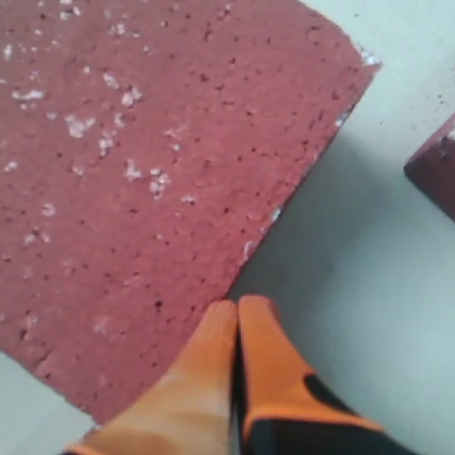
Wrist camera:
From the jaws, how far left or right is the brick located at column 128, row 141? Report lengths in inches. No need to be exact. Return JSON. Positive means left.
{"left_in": 1}

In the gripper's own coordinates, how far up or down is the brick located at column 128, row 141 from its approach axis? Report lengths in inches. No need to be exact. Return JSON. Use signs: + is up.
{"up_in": 2}

